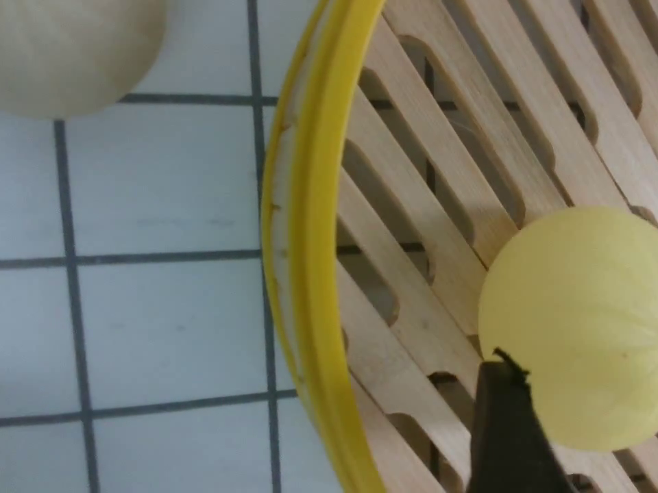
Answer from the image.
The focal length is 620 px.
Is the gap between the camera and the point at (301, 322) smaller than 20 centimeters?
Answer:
Yes
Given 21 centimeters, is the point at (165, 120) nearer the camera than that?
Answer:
Yes
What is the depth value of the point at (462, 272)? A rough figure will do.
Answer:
About 15 centimeters.
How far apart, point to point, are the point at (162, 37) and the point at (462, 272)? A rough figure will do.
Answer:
Looks like 9 centimeters.
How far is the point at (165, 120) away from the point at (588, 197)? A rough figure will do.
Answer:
approx 11 centimeters
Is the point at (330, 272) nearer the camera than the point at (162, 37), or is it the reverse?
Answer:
The point at (330, 272) is the nearer one.
